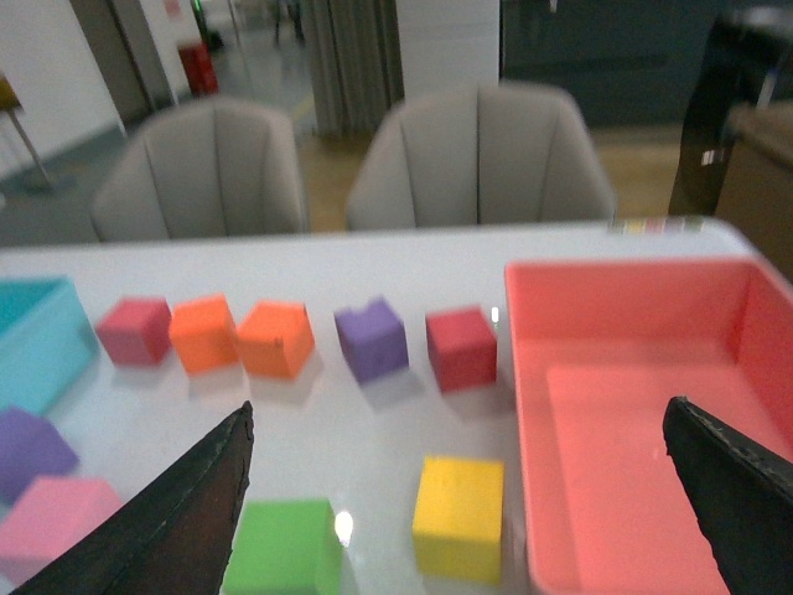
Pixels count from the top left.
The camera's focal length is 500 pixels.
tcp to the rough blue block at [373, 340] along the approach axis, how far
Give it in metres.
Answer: 0.342 m
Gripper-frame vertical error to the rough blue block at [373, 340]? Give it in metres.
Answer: 0.215 m down
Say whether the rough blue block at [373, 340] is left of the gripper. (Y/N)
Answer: Y
